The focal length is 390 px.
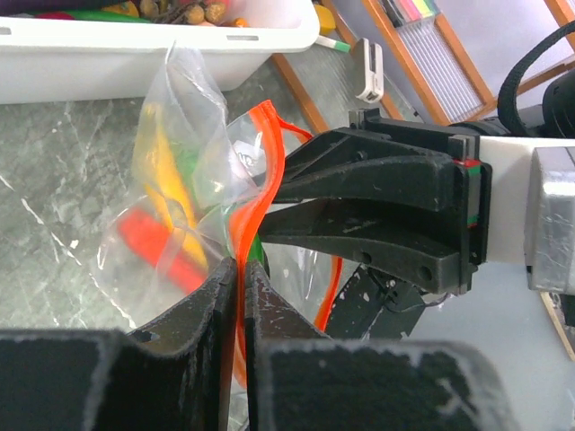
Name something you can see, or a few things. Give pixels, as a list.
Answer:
- zip-top bag (182, 170)
- zipper (273, 158)
- white tub (101, 55)

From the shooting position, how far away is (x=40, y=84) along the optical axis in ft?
1.101

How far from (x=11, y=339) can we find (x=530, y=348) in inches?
33.60

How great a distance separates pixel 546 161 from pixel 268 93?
0.462 m

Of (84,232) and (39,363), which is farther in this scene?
(84,232)

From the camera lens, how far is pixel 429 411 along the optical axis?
0.102ft

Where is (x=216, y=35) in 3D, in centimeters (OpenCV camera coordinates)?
(-6.4, -16.1, 34.3)

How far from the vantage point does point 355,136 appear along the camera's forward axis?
0.215 meters

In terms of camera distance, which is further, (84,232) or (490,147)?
(84,232)

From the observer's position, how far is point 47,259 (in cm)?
34.5

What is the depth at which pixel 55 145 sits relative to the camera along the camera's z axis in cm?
37.7

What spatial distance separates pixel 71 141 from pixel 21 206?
0.084 m

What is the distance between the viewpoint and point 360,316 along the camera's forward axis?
528 millimetres

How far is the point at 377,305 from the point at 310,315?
11.4 centimetres

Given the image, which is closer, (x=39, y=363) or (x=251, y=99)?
(x=39, y=363)

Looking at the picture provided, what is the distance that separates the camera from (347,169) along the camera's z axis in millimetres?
192

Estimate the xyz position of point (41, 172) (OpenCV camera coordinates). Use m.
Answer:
(-0.243, -0.042, 0.363)

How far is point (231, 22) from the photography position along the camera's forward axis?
0.482 m
